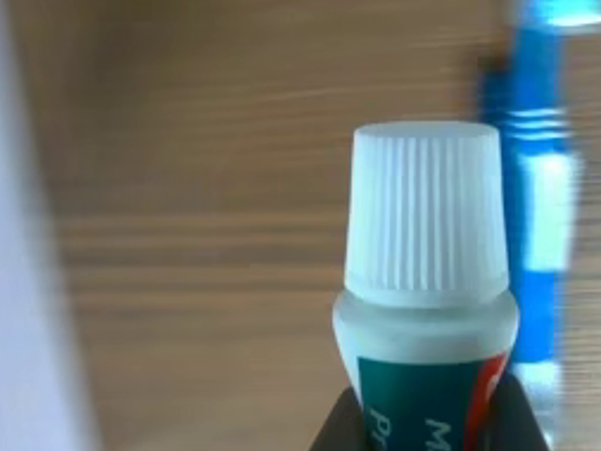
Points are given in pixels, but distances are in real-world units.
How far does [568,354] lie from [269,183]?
11.4 centimetres

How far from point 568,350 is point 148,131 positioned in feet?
0.51

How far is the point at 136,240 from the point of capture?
10.80 inches

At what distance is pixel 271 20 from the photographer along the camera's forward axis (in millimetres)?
239

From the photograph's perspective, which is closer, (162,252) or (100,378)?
(162,252)

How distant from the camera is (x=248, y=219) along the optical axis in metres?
0.26

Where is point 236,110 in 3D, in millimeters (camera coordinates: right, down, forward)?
(-20, -38, 251)

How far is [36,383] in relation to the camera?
27.5 centimetres

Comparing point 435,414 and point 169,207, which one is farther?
point 169,207

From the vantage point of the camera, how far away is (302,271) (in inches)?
10.39

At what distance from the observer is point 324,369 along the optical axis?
274 millimetres

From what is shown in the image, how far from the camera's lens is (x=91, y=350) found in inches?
11.53

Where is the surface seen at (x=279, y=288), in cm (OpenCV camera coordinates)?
(-0.6, 2.1, 26.8)

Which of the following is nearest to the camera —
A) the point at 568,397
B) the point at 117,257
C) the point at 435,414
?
the point at 435,414

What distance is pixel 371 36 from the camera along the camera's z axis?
0.23 m

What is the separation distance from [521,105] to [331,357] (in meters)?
0.11

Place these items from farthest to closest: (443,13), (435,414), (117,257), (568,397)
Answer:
(117,257) > (568,397) > (443,13) > (435,414)

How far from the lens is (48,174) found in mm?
274

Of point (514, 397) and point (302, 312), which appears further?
point (302, 312)

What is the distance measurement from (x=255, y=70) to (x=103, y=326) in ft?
0.36

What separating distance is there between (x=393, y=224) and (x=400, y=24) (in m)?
0.16

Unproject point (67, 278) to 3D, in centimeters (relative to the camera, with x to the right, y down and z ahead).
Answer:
(-8.0, 1.8, 28.5)

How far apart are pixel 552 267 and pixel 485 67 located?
65mm
